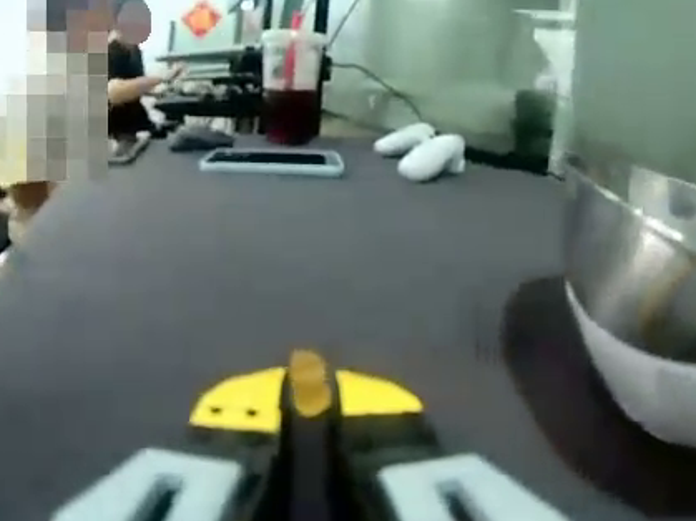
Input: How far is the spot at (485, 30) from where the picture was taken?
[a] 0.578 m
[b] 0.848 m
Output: a
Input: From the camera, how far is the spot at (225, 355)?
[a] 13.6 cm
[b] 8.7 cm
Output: a
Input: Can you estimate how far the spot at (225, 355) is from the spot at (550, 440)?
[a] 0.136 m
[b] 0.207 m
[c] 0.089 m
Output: a
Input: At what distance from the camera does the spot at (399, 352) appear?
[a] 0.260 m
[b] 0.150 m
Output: b
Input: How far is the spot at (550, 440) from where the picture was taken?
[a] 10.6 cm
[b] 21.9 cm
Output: a
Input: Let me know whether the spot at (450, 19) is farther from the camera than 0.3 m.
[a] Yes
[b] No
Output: a
